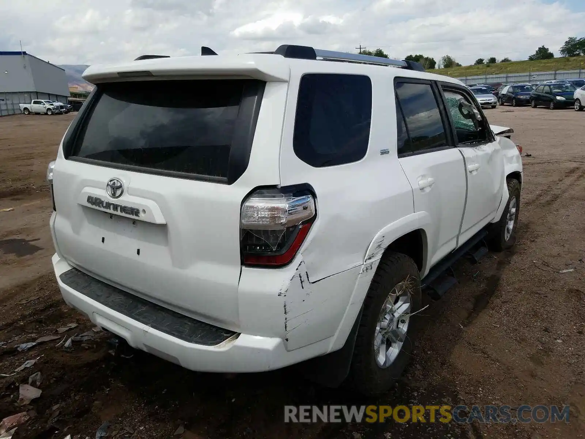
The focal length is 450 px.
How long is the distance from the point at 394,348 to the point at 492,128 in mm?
3433

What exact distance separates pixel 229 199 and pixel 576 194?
8.02 meters

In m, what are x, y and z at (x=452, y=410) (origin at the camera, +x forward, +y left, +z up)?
(2.68, -0.96, -1.15)

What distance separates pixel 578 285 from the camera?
14.2ft

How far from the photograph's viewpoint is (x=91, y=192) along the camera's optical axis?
2.44 meters

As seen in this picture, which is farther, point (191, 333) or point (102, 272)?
point (102, 272)

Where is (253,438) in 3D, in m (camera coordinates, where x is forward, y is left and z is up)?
(2.44, 0.21, -1.20)

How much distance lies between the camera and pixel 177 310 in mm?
2268

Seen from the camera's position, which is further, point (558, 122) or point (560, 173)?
point (558, 122)

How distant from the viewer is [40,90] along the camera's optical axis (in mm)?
60625

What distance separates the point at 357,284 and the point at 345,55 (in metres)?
1.41

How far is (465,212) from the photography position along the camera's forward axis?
144 inches

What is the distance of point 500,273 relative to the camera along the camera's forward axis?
468 centimetres

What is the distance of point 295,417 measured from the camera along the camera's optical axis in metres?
2.62

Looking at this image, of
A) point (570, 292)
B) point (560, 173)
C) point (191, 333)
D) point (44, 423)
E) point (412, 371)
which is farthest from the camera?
point (560, 173)

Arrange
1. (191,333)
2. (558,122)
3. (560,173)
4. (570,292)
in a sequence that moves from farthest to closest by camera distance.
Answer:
1. (558,122)
2. (560,173)
3. (570,292)
4. (191,333)

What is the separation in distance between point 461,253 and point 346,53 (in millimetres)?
2063

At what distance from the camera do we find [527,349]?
3295mm

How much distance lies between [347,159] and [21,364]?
8.67 ft

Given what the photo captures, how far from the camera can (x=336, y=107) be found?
2.39 metres

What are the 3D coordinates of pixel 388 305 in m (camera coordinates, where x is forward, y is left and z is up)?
(2.70, -0.58, -0.52)

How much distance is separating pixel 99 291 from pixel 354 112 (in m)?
1.79
